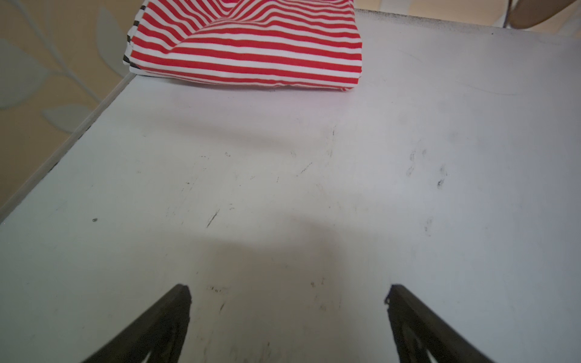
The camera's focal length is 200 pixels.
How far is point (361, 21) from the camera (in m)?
0.303
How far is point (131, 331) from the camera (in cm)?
6.5
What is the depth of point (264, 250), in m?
0.147
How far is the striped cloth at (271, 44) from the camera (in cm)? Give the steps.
Real size ≈ 24.0 cm
Edges: (127, 44), (361, 44)
Apparent size = 361 - 127 = 234 px
Depth = focal length · real size / apparent size = 200 · 24.0 / 234 = 20.5 cm
